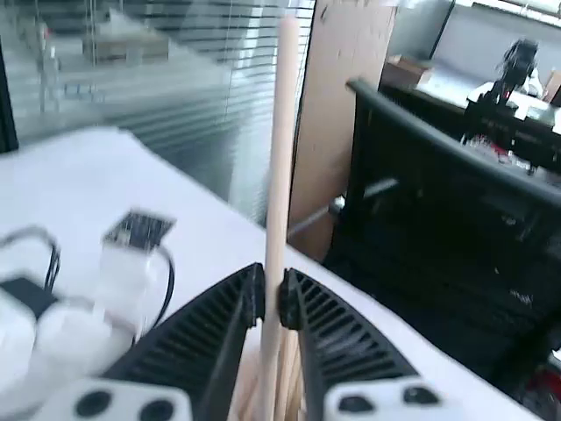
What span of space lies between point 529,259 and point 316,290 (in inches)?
24.16

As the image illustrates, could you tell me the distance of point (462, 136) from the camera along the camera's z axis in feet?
4.312

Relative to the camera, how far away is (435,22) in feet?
5.885

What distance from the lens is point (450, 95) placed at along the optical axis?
1497mm

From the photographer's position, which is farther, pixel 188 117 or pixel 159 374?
pixel 188 117

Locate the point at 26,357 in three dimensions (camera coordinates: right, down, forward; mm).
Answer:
(-119, 66, 179)

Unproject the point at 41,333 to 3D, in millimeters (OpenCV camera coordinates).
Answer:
(-117, 58, 187)

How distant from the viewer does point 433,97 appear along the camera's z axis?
4.803ft

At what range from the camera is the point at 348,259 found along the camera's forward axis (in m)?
0.843

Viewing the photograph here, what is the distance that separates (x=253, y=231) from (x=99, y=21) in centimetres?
49.9

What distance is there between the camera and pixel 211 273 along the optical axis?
0.496m

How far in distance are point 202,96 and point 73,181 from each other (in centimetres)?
47.3

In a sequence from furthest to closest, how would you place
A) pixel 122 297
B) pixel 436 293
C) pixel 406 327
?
pixel 436 293
pixel 406 327
pixel 122 297

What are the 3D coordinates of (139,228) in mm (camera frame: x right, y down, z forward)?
(-110, 13, 292)

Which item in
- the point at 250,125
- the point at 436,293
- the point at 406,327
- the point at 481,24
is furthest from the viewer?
the point at 481,24

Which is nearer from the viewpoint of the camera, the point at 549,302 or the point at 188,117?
the point at 549,302

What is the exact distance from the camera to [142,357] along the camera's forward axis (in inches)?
3.42

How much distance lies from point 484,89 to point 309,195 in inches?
24.80

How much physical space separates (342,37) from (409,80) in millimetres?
491

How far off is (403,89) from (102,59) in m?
1.121

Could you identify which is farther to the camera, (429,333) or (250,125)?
(250,125)

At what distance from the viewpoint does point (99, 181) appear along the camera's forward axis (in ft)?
1.974

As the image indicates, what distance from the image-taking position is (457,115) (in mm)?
1439
